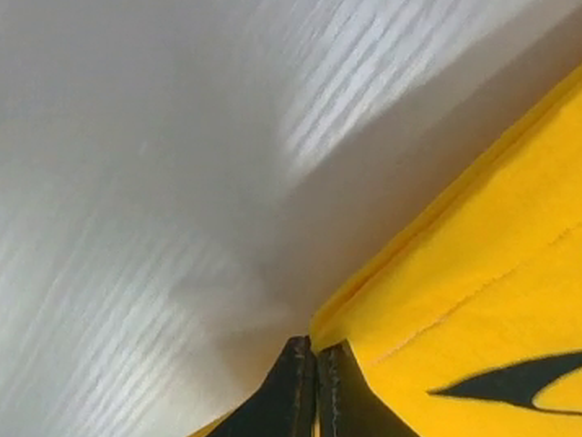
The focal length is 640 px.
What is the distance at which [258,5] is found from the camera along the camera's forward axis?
4.42 inches

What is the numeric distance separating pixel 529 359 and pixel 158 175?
0.097 metres

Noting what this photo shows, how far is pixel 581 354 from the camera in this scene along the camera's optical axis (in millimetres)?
153

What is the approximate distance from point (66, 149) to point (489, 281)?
9.3 cm

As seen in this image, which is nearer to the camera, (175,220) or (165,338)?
(175,220)

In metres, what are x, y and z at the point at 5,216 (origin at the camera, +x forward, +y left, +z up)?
(0.130, 0.057, 0.000)

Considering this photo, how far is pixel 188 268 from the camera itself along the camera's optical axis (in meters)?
0.145

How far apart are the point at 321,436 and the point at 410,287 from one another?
0.195 feet

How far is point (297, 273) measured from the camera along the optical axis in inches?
5.94

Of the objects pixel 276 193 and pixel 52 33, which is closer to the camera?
pixel 52 33

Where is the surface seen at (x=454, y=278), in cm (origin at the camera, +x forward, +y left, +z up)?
(14.1, -3.6, -1.3)

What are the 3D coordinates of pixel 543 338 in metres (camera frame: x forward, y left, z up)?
(0.149, -0.061, -0.029)

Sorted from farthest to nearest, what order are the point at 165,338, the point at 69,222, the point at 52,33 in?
1. the point at 165,338
2. the point at 69,222
3. the point at 52,33

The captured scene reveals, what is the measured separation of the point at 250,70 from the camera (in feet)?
0.391

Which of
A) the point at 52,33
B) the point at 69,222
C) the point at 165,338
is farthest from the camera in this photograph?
the point at 165,338

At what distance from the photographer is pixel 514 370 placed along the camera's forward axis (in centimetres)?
15.3

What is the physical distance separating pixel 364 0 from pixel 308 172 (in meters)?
0.036

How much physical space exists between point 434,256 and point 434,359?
2.7 cm

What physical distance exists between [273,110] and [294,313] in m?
0.057

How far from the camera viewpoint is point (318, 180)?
136 mm

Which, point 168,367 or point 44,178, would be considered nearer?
point 44,178

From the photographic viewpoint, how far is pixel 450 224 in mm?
136

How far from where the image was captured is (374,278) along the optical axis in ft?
0.473
